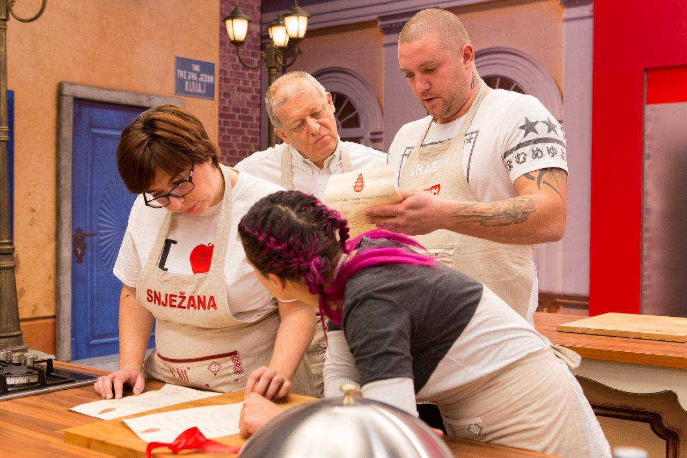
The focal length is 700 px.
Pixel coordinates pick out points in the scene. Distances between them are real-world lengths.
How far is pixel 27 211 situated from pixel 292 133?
11.4 feet

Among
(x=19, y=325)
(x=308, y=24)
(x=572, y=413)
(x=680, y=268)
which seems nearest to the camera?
(x=572, y=413)

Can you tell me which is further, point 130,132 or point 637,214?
point 637,214

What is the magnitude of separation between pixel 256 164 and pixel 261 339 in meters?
1.10

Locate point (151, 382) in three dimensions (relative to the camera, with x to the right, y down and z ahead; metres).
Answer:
(-0.54, 0.43, 1.95)

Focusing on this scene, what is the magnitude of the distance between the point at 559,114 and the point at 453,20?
13.9 feet

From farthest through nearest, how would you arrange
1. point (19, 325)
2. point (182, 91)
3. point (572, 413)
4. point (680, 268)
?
point (182, 91) > point (680, 268) > point (19, 325) > point (572, 413)

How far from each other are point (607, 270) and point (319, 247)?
15.2 ft

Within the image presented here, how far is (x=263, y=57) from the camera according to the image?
6.11m

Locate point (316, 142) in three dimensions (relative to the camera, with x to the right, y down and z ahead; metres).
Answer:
(-0.10, -0.32, 2.58)

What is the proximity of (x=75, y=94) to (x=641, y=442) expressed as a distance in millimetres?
4735

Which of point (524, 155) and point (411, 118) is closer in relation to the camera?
point (524, 155)

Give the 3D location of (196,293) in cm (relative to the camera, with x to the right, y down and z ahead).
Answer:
(-38, 17, 180)

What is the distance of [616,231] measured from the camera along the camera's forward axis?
17.8 feet

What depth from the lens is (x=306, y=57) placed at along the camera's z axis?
8.15m

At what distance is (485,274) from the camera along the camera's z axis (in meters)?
1.94

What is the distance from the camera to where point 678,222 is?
5.18 meters

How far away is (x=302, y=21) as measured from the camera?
596 cm

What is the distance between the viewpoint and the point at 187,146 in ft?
5.75

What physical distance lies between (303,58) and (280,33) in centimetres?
215

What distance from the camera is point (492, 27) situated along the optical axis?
21.3 feet

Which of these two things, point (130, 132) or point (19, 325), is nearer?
point (130, 132)

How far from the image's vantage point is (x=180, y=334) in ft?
6.09
